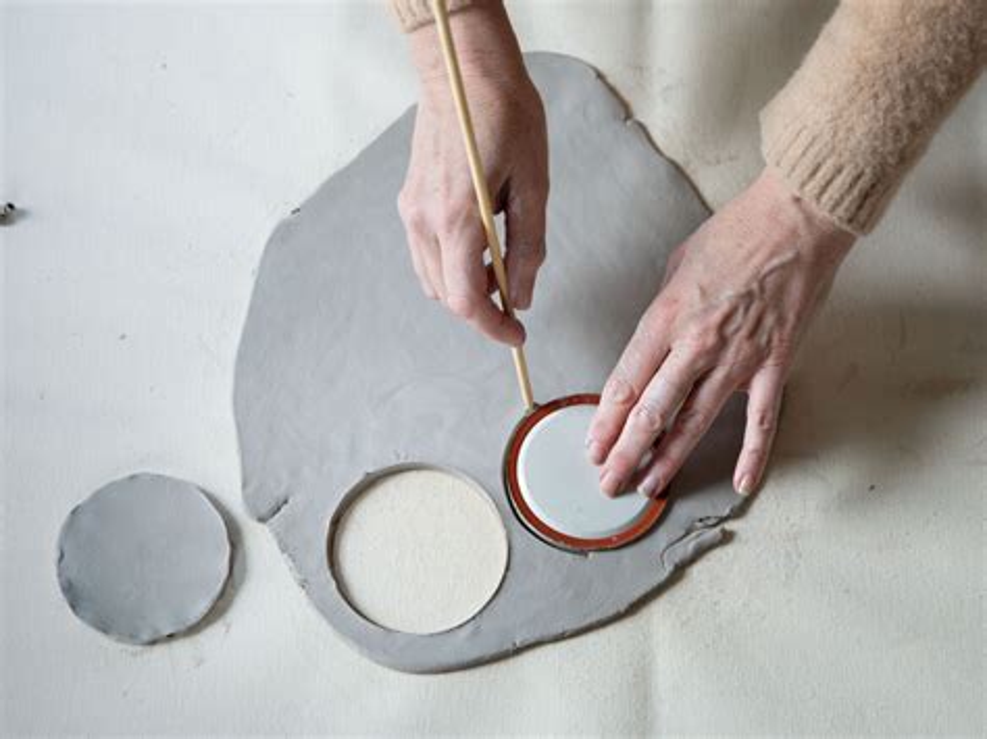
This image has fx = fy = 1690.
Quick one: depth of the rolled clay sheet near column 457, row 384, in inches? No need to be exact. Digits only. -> 34
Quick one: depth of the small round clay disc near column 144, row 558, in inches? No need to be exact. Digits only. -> 33
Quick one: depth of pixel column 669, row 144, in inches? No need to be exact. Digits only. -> 37
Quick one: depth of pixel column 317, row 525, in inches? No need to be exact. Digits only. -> 33
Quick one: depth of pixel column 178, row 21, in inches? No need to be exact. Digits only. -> 40
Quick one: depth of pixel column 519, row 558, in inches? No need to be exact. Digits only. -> 33
